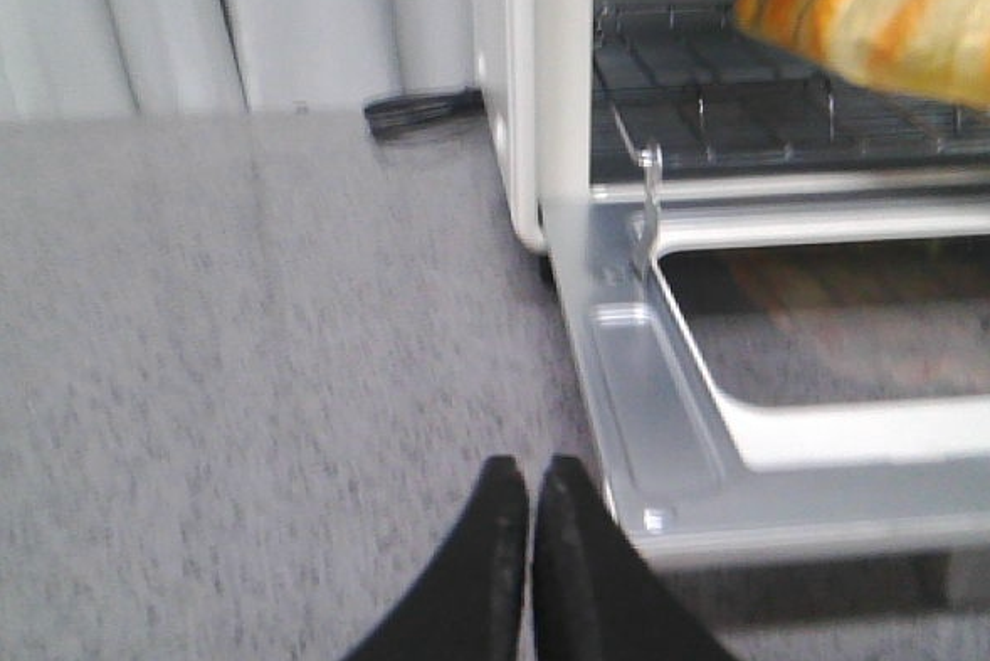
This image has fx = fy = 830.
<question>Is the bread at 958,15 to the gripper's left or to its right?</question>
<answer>Confirmed: right.</answer>
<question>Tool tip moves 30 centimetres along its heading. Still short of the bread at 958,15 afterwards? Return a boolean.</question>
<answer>False</answer>
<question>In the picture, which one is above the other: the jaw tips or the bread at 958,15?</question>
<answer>The bread at 958,15 appears above the jaw tips in the picture.</answer>
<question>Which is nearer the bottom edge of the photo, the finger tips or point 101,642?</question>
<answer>Point 101,642 is closer to the bottom edge than the finger tips.</answer>
